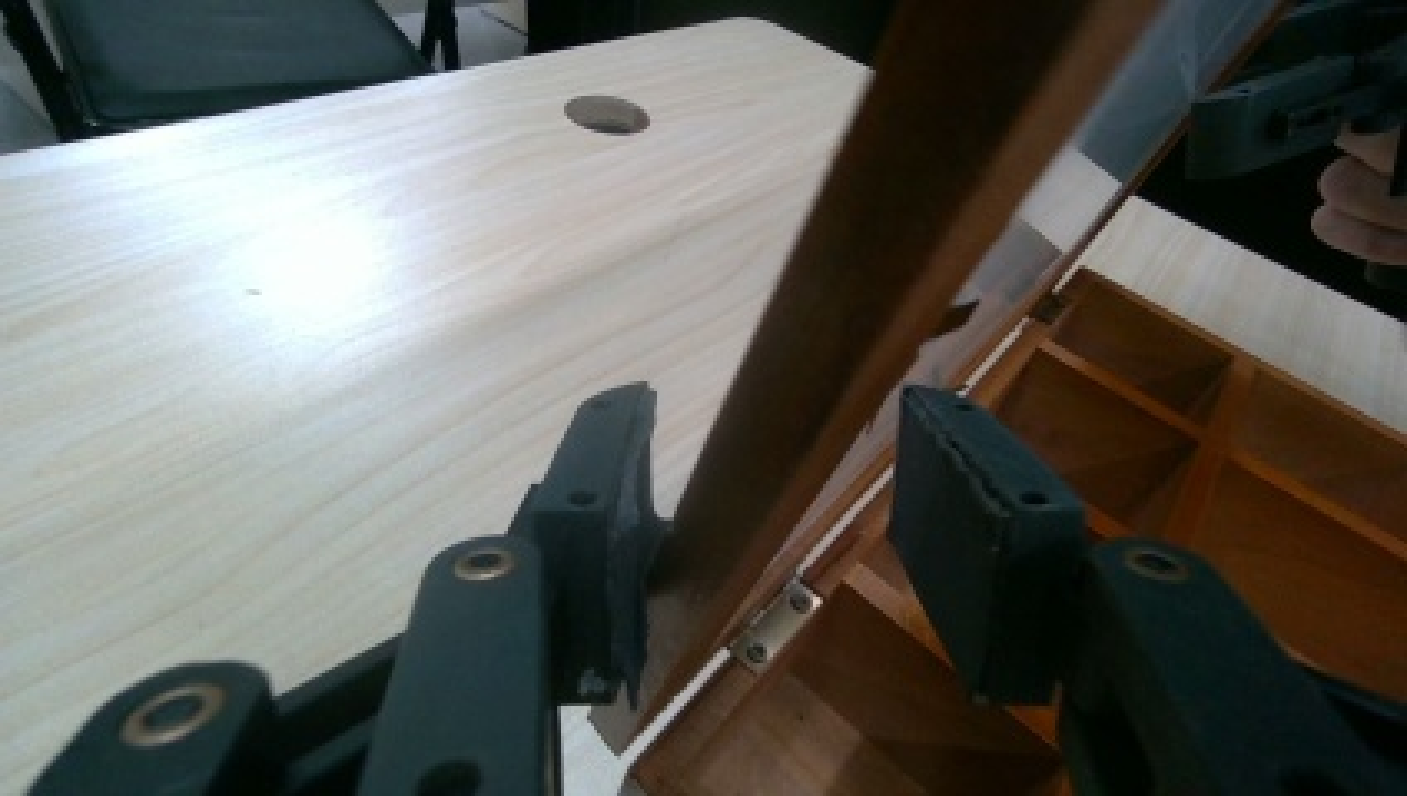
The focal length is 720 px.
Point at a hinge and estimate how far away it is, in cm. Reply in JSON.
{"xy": [788, 611], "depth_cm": 15.3}
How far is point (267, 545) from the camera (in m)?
0.20
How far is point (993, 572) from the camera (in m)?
0.07
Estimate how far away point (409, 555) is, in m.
0.20
